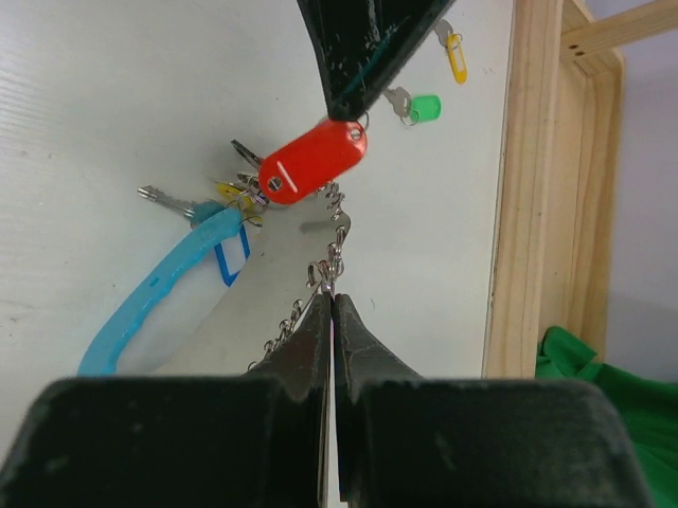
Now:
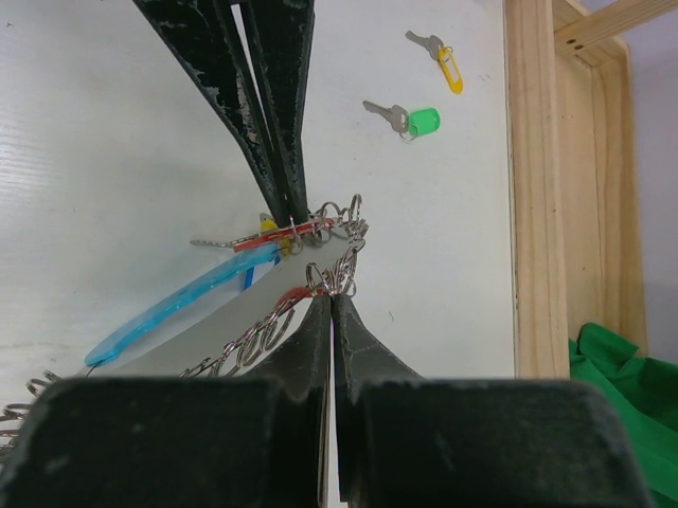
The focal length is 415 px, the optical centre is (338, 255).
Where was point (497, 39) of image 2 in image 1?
[504, 34]
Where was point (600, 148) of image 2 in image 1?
[585, 157]
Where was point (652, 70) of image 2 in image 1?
[643, 87]
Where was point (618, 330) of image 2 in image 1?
[579, 335]
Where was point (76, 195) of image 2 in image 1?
[53, 139]
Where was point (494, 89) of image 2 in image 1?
[495, 84]
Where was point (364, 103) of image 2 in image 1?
hidden
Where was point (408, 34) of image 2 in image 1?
hidden
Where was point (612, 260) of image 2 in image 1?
[583, 268]
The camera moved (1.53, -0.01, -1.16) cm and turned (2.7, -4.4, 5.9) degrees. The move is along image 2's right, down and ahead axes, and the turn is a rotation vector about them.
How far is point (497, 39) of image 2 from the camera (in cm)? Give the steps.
Same point in image 1: (504, 34)
Lens distortion: small
With the camera's turn undone = (504, 34) rotated by (-2.7, 4.4, -5.9) degrees = (514, 34)
Parallax in x = 514 - 497 = 17 px
Pixels from centre = 514 - 338 = 176 px
Depth = (focal length * move right - pixels from centre * move ahead) / parallax = (415 * 1.53 - 176 * (-1.16)) / 17 = (634.95 - (-204.16)) / 17 = 839.11 / 17 = 49.4 cm
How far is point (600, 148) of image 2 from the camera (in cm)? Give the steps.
Same point in image 1: (585, 157)
Lens distortion: small
With the camera's turn undone = (585, 157) rotated by (-2.7, 4.4, -5.9) degrees = (616, 146)
Parallax in x = 616 - 600 = 16 px
Pixels from centre = 616 - 338 = 278 px
Depth = (focal length * move right - pixels from centre * move ahead) / parallax = (415 * 1.53 - 278 * (-1.16)) / 16 = (634.95 - (-322.48)) / 16 = 957.43 / 16 = 59.8 cm
